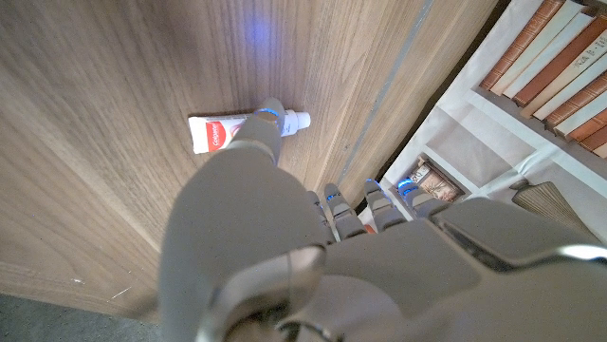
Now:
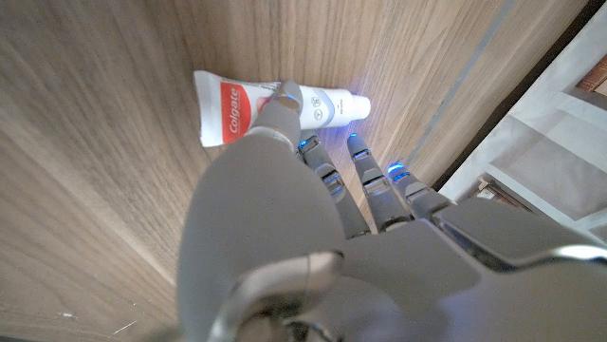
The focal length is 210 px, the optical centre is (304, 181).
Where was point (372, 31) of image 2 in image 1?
[305, 62]
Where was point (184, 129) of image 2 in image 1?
[170, 137]
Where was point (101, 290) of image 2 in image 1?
[105, 259]
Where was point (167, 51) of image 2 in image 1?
[158, 90]
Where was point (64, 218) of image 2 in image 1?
[82, 204]
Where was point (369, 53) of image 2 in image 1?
[305, 75]
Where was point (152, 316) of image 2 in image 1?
[144, 282]
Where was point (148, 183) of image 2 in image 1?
[144, 176]
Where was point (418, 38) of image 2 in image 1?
[342, 62]
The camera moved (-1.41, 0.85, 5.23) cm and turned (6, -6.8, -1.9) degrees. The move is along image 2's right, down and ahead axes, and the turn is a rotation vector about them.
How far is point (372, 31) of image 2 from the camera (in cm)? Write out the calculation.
In image 1: (305, 62)
Lens distortion: small, but non-square pixels can throw off triangulation
Estimated depth ≈ 11.3 cm
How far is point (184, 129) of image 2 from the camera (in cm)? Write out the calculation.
In image 1: (170, 137)
Lens distortion: small
Corrected for the turn = (170, 137) rotated by (-6, 6.8, 1.9) degrees = (206, 158)
Disparity in y = 158 - 129 = 29 px
Pixels from centre = 158 - 181 = -23 px
Depth = (focal length × move down - pixels from centre × move ahead) / disparity = (210 × 0.85 - (-23) × 5.23) / 29 = (178.5 - (-120.29)) / 29 = 298.79 / 29 = 10.3 cm
